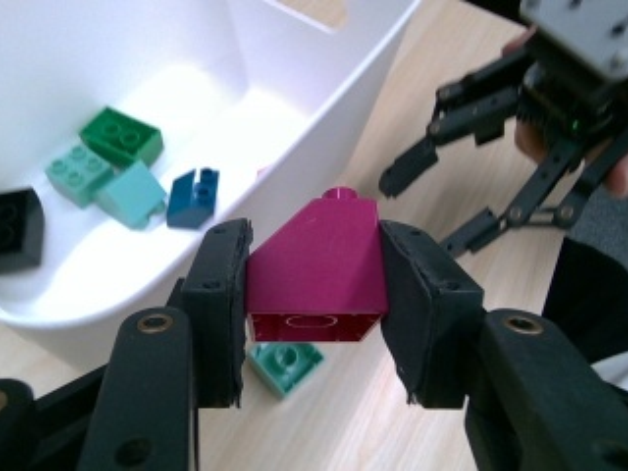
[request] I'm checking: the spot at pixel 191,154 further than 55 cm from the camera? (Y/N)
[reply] N
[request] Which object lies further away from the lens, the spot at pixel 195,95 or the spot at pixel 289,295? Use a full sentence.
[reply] Of the spot at pixel 195,95 and the spot at pixel 289,295, the one with the larger depth is the spot at pixel 195,95.
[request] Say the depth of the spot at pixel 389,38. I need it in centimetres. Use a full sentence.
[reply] The distance from the camera to the spot at pixel 389,38 is 19.0 cm.
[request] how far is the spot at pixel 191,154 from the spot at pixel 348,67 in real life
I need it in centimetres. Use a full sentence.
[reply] A straight line from the spot at pixel 348,67 to the spot at pixel 191,154 would be 13.0 cm long.
